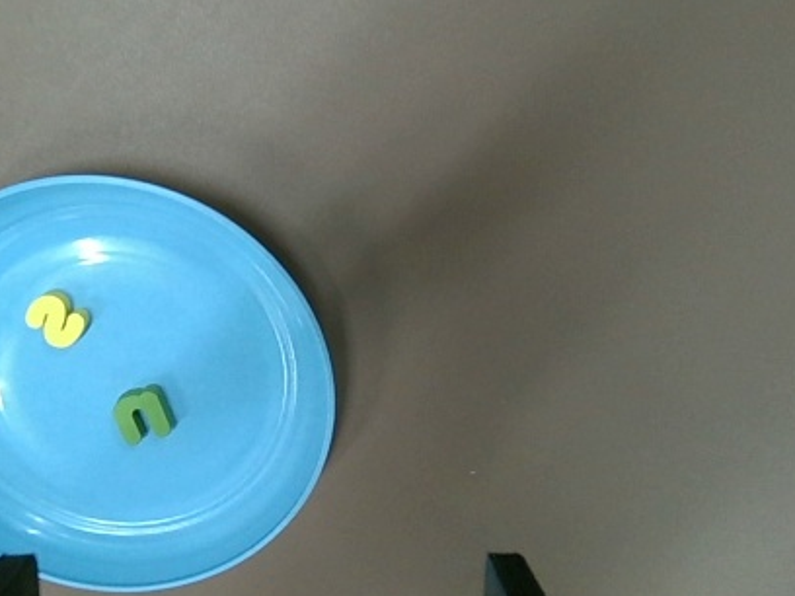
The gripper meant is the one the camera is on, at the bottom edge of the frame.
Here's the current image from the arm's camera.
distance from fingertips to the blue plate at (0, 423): 22.8 centimeters
